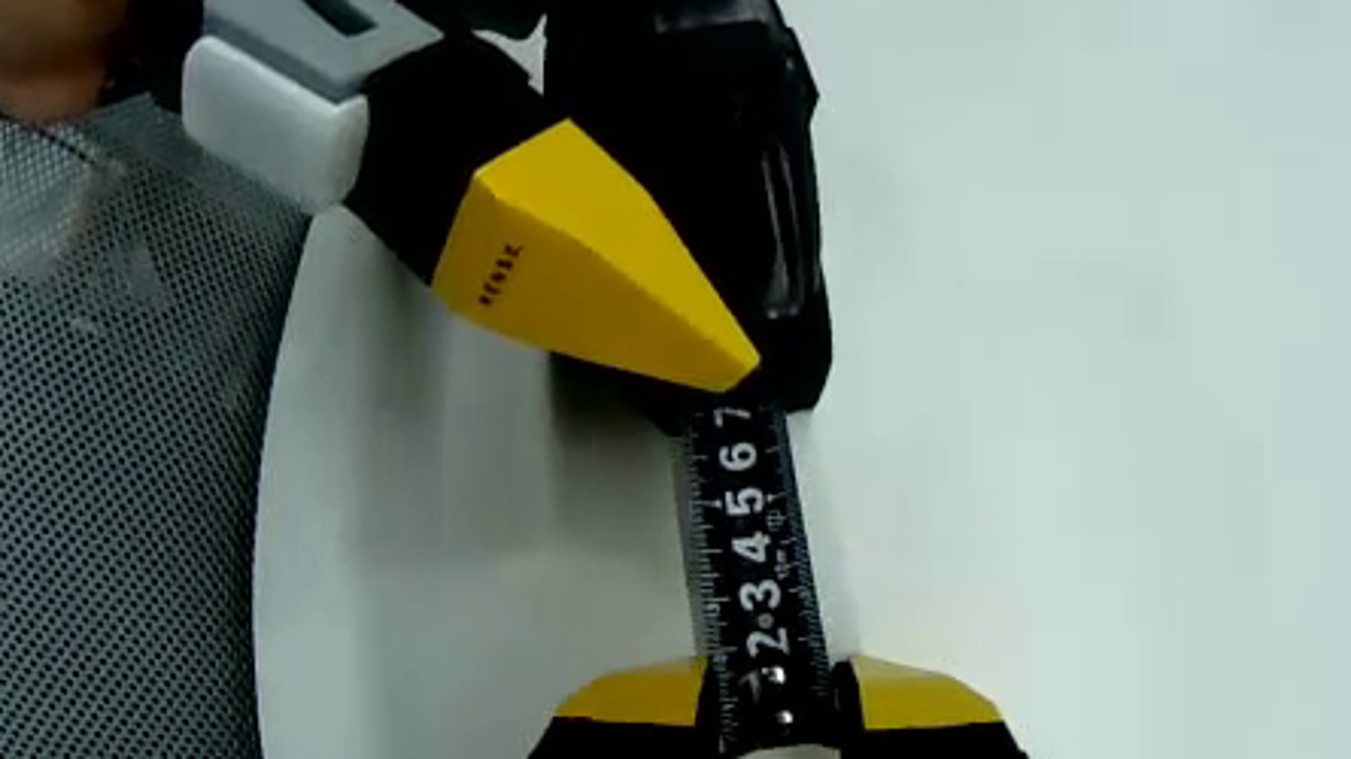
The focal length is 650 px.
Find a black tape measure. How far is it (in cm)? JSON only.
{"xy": [748, 560], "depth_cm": 11.7}
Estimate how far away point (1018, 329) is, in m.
0.16
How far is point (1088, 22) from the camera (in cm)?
21.1
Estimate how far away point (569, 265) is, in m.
0.08
